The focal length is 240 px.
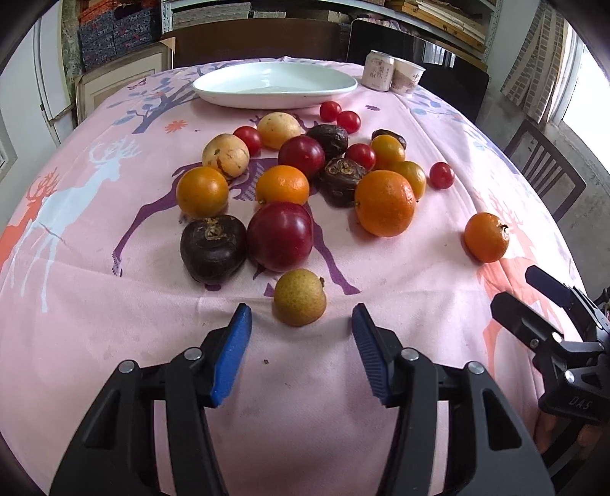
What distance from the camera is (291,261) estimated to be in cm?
13.0

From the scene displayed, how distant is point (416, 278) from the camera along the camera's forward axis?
14.8 centimetres

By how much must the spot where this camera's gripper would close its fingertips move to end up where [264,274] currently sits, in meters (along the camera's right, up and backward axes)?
(-0.023, 0.020, -0.011)

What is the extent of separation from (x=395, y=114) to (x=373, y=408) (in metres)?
0.398

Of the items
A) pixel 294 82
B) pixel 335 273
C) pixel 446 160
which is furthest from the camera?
pixel 294 82

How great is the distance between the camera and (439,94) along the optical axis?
3.124 feet

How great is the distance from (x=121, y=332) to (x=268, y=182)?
0.446 ft

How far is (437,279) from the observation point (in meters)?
0.148

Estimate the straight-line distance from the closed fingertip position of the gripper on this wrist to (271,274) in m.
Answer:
0.030

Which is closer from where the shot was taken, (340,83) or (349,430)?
(349,430)

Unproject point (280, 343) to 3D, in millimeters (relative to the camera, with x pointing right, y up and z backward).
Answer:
(-11, -49, -118)

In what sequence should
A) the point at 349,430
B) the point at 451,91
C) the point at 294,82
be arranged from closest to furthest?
the point at 349,430
the point at 294,82
the point at 451,91

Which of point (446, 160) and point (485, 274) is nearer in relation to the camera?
point (485, 274)

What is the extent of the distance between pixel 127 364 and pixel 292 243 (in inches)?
3.88

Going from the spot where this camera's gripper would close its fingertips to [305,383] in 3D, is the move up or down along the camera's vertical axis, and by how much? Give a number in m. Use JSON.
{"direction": "down", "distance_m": 0.033}

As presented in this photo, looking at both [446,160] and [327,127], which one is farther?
[446,160]

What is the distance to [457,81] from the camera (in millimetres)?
863

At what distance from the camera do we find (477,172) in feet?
0.818

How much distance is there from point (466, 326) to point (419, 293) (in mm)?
45

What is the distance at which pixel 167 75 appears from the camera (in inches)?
15.24

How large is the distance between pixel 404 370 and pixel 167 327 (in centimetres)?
12.1

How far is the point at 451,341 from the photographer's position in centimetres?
12.0

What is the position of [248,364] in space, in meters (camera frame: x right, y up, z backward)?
(-0.028, -0.059, -0.110)

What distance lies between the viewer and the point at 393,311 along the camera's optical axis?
13.3 centimetres

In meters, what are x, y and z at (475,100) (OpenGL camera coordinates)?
(1.097, 0.953, -0.940)

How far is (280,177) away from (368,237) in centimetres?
7.5

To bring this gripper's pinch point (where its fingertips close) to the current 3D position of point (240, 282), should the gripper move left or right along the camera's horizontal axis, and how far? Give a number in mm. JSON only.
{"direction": "left", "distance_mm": 36}
